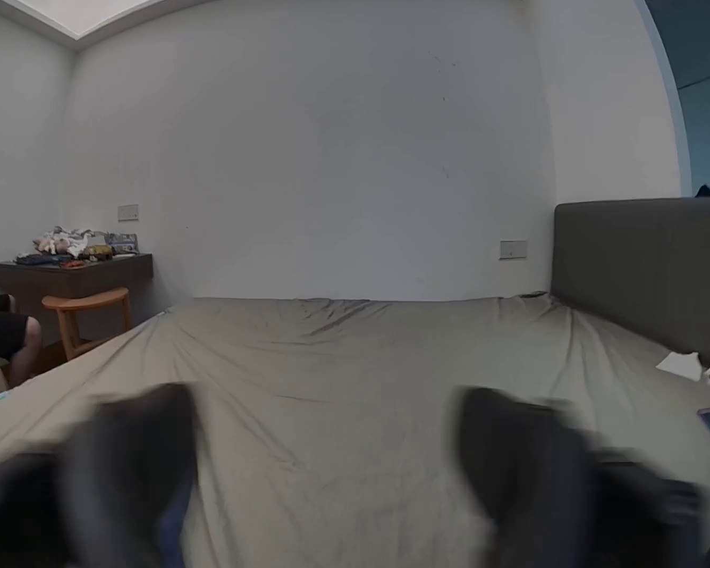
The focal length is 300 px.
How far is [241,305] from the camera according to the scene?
1.41m

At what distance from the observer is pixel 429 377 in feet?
2.54

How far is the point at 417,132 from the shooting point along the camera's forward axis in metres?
1.36

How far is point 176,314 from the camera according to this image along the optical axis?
1213 mm

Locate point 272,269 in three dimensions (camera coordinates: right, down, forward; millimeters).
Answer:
(-419, -70, 1498)

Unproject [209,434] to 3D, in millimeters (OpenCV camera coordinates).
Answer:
(-280, 308, 514)

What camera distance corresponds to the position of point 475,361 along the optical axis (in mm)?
854

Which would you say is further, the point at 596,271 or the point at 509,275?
the point at 509,275

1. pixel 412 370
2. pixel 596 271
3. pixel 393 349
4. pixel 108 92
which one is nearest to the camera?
pixel 412 370

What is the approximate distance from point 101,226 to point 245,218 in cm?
104.9

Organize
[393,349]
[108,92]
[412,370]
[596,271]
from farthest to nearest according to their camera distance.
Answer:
[108,92], [596,271], [393,349], [412,370]

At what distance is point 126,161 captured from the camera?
136.3 centimetres

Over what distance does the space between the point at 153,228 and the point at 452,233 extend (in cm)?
164.0

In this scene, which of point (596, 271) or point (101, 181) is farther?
point (101, 181)

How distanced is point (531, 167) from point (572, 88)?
504 mm

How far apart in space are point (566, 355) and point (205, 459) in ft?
3.28

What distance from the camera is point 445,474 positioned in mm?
442

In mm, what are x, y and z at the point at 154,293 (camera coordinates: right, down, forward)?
(-1171, 87, 1530)

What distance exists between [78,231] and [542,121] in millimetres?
2800

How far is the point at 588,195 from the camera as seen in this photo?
1159 millimetres

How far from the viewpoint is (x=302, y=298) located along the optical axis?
1529 millimetres

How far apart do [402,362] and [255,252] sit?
969 mm

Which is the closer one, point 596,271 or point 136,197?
point 596,271
